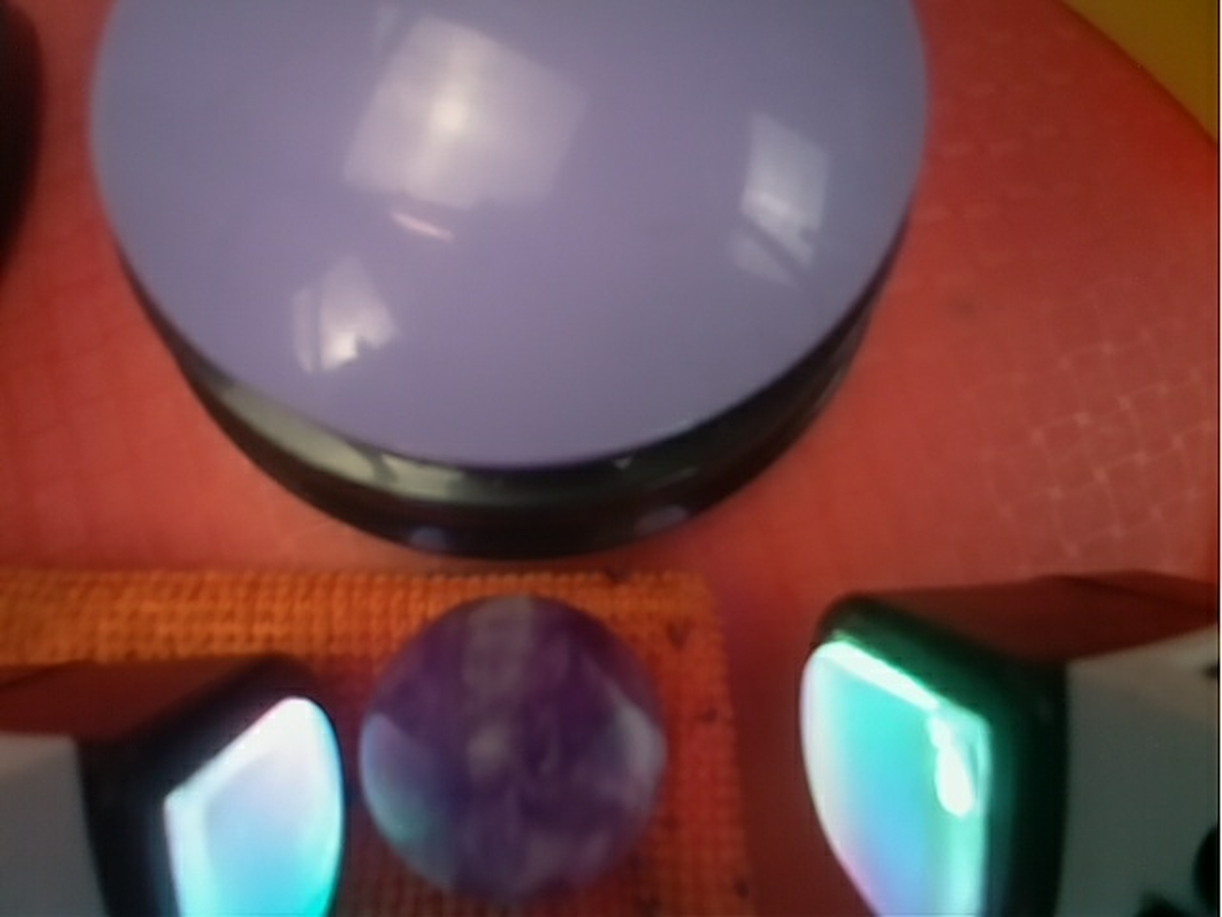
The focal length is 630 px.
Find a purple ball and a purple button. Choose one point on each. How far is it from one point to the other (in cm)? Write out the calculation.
Purple ball: pixel (510, 747), depth ≈ 4.4 cm
Purple button: pixel (506, 230), depth ≈ 4.4 cm
Difference across the image ≈ 3.7 cm
Depth difference = 4.4 − 4.4 = 0.0 cm
Distance = √(difference across the image² + depth difference²) = √(3.7² + 0.0²) = 3.7 cm
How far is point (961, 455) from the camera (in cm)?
8.1
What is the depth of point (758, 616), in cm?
7.7
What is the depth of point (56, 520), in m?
0.07
